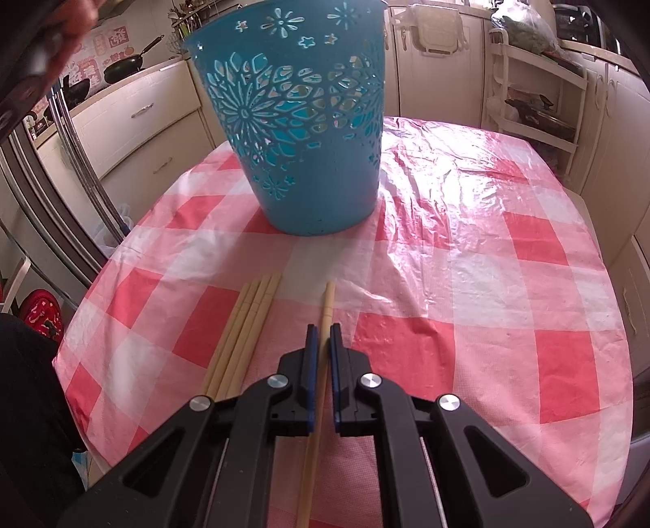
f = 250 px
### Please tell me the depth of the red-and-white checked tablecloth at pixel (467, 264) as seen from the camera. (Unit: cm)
14

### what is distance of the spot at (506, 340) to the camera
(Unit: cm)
11

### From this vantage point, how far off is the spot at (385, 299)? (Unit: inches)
6

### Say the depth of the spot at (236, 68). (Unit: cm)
9

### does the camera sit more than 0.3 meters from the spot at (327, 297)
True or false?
False.

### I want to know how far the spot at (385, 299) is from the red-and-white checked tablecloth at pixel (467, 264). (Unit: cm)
6

